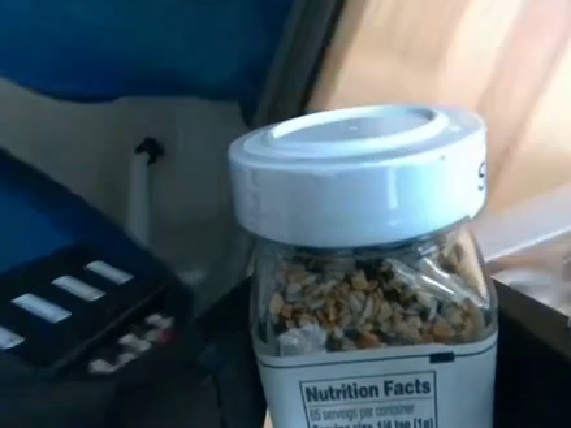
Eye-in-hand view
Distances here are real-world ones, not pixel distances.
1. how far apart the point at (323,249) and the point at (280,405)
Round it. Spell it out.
three centimetres
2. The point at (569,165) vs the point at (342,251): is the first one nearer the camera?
no
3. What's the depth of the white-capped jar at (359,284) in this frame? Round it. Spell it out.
six centimetres
